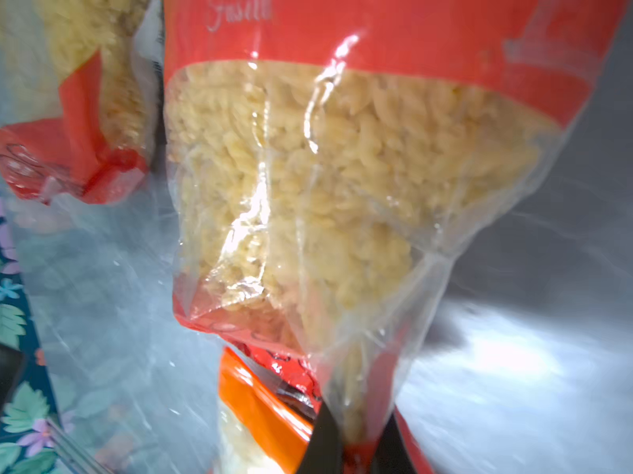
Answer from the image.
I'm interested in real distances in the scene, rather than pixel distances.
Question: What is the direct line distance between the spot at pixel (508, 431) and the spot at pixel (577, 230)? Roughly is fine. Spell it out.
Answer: nine centimetres

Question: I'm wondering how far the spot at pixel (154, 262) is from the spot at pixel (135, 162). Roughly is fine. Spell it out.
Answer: eleven centimetres

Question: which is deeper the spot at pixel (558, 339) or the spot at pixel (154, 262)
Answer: the spot at pixel (154, 262)

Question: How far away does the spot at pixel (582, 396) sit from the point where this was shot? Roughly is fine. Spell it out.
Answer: nine centimetres

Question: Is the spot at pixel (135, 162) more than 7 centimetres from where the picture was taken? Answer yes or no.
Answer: yes

